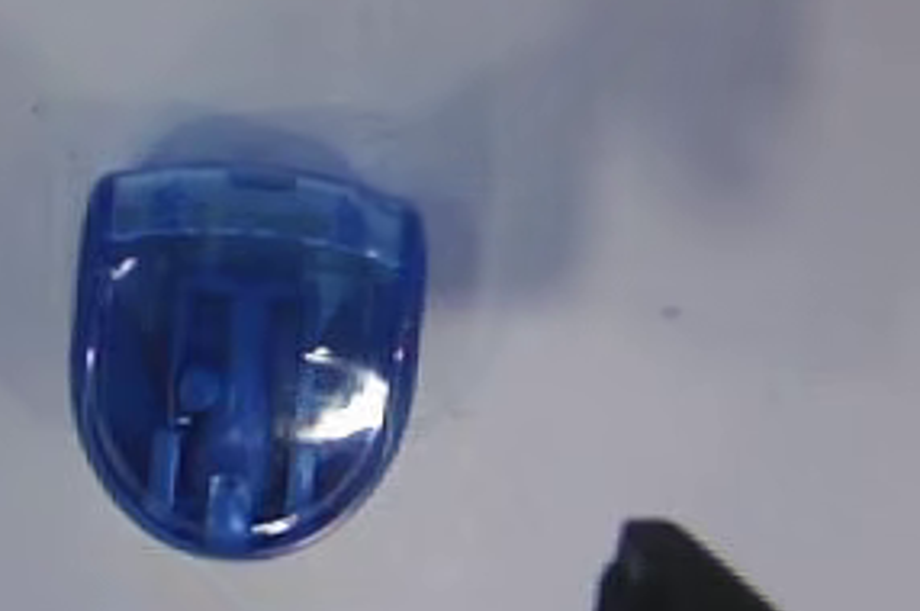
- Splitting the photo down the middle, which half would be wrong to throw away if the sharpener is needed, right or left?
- left
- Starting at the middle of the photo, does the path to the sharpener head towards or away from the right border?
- away from
